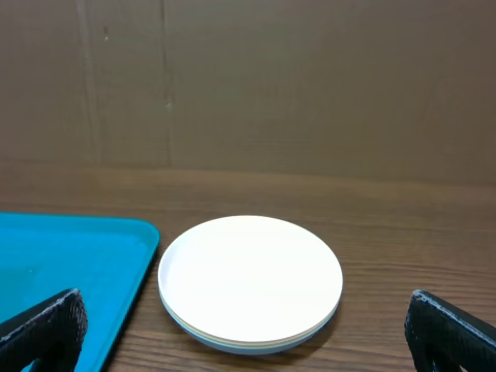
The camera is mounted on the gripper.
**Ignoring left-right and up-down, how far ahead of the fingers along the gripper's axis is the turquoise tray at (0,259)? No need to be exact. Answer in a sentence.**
The remaining forward travel before the fingers are even with the turquoise tray is 24 cm.

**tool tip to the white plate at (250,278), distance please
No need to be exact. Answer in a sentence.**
The separation between the fingertips and the white plate at (250,278) measures 27 cm.

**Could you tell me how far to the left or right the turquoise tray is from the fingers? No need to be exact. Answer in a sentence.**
The lateral offset of the turquoise tray from the gripper fingertips is 28 cm to the left.

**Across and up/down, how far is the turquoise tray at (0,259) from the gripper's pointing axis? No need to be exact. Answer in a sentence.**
The alignment correction needed for the turquoise tray at (0,259) in the gripper's own frame is 28 cm to the left and 16 cm down.

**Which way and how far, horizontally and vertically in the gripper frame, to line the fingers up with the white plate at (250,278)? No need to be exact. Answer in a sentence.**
To center the white plate at (250,278) on the tool axis, the gripper moves 1 cm to the right and 17 cm down.

